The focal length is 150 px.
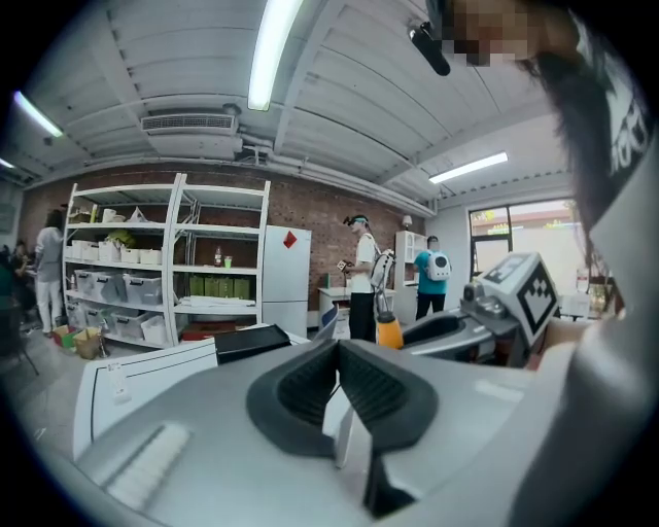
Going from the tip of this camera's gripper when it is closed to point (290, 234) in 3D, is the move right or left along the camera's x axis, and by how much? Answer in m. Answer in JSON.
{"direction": "left", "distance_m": 0.490}

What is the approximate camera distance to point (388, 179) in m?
2.555

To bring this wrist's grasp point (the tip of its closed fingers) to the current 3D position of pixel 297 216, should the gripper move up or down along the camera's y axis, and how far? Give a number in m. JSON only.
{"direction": "up", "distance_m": 0.790}

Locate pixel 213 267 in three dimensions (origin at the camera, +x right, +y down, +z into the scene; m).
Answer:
(-1.244, 0.042, 1.387)

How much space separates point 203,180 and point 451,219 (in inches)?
198.63

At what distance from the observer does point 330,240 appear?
2.621 m

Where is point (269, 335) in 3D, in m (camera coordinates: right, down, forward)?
(-0.239, 0.270, 0.527)

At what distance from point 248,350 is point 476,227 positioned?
4.528 m

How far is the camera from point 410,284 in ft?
10.323

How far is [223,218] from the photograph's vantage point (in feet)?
6.221

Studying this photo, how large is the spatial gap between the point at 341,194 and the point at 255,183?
4.813 ft

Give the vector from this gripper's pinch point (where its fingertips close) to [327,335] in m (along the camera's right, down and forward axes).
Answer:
(-0.043, 0.420, 0.857)

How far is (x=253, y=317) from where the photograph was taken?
1947 mm

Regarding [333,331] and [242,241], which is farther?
[242,241]

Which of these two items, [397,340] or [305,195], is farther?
[305,195]

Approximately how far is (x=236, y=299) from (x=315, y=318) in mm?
1321

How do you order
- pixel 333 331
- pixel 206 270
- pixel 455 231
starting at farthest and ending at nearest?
pixel 455 231, pixel 206 270, pixel 333 331

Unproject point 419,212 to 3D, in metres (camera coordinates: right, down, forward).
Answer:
(2.115, -1.244, 3.441)

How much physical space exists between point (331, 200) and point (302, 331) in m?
2.149

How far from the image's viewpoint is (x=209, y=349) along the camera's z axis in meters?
0.456

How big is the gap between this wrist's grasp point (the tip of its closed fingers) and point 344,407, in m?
0.379

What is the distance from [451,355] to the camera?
0.380 feet

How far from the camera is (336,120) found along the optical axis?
154.2 centimetres

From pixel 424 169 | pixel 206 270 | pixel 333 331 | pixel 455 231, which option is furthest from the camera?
pixel 455 231

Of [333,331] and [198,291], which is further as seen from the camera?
[198,291]

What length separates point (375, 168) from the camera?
2520 millimetres

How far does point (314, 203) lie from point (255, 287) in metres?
1.611
